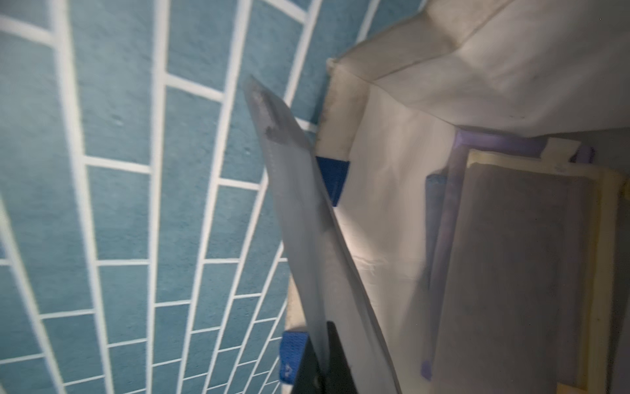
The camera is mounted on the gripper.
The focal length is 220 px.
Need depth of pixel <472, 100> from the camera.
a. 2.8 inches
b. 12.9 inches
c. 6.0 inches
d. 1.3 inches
c
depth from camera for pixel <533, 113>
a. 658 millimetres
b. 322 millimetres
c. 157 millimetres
c
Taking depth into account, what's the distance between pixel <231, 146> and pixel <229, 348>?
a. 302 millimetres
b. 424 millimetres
a
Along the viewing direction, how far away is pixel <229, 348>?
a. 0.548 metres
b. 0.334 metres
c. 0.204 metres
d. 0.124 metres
b
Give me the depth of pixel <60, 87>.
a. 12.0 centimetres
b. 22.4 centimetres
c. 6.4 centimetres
a
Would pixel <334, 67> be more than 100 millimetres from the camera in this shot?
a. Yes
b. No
a
